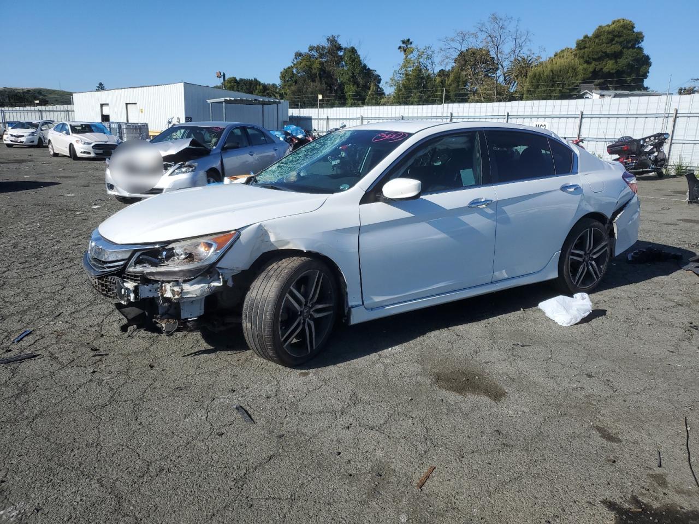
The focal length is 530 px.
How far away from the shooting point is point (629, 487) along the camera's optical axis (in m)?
2.51

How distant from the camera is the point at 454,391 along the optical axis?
3.40 m

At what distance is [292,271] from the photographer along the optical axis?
341 cm

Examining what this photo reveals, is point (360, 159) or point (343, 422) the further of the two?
point (360, 159)

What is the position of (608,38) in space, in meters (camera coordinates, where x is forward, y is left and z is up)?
(53.84, -26.17, 22.58)

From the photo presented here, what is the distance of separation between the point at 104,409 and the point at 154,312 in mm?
645

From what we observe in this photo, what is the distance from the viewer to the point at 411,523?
228 cm

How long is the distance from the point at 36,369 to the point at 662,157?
56.2 feet

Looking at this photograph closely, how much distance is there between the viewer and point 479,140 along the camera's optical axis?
4441 millimetres

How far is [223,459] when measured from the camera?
2.69 m

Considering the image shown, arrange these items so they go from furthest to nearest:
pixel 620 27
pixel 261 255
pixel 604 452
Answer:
1. pixel 620 27
2. pixel 261 255
3. pixel 604 452

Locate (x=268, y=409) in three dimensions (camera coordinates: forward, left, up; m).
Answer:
(3.15, 0.48, -0.87)

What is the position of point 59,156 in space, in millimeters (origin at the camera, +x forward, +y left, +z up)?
(23062, 12554, 4570)

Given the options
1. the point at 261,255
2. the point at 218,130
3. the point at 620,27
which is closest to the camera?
the point at 261,255

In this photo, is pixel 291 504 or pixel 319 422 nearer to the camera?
pixel 291 504

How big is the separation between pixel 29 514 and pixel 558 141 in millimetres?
4802

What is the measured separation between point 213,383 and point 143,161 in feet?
17.1

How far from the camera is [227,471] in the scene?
2602mm

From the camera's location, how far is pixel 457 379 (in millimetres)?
3555

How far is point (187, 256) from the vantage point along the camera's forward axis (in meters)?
3.28

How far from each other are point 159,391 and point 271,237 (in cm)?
119

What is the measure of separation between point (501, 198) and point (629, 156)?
44.6 ft
